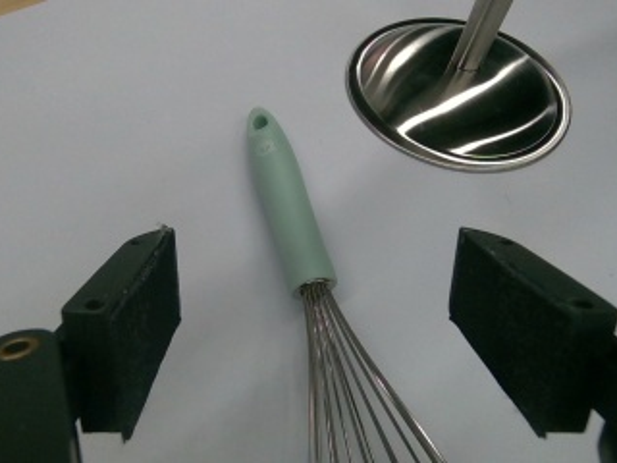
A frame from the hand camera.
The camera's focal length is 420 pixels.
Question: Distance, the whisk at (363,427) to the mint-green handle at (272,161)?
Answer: approx. 13.3 cm

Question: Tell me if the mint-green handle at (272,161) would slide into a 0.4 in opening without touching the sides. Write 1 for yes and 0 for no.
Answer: 0

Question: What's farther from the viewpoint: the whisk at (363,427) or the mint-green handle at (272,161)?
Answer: the mint-green handle

